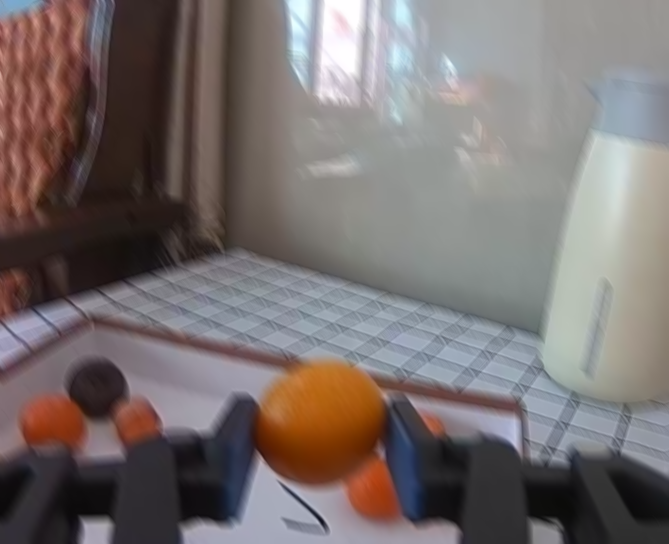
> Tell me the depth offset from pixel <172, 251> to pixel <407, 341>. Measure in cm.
Approximately -27.1 centimeters.
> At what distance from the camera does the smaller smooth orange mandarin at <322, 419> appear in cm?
Approximately 12.6 centimeters.
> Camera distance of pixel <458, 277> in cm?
Approximately 66.6 centimeters.
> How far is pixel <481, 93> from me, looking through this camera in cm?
Approximately 60.7 centimeters.
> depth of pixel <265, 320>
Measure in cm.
Approximately 58.1 centimeters.
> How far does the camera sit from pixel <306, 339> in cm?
Approximately 55.0 centimeters.
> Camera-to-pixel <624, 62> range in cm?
Approximately 51.3 centimeters.
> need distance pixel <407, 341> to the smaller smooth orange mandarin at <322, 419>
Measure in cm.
Approximately 44.2 centimeters.
